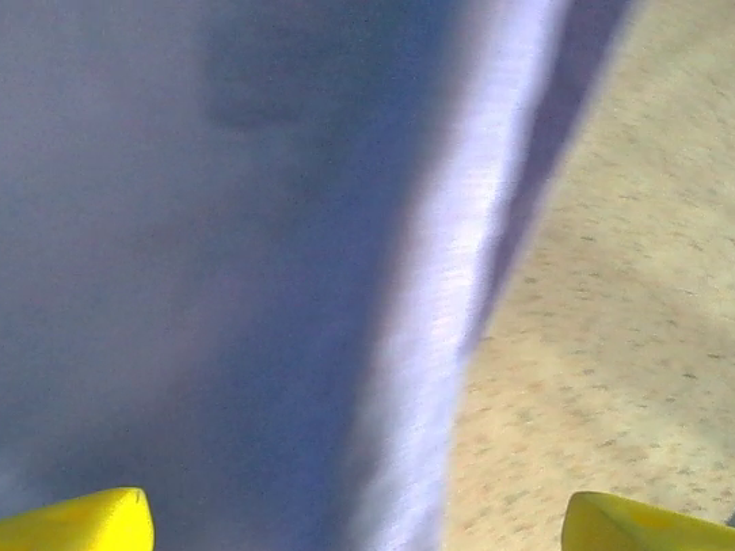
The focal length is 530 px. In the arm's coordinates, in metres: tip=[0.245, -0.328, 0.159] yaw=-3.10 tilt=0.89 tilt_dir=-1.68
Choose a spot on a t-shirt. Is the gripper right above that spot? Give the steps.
T-shirt: at (186, 273)
Going straight down, the gripper lands at: (293, 537)
Error right in the image ≈ -0.059 m
Error up in the image ≈ 0.119 m
Image right, in the arm's axes = (cos(yaw), sin(yaw)) = (cos(-3.10), sin(-3.10)) = (-0.999, -0.042)
Image up, in the arm's axes = (-sin(yaw), cos(yaw)) = (0.042, -0.999)
Move = error right × image right + error up × image up = -0.059 × (-0.999, -0.042) + 0.119 × (0.042, -0.999) = (0.064, -0.116) m
Target = tip + move = (0.245, -0.328) + (0.064, -0.116) = (0.309, -0.444) m
Length of the move = √(0.064² + (-0.116)²) = 0.132 m
Lined up (within 0.02 m)? 0.132 ≥ 0.02, so no
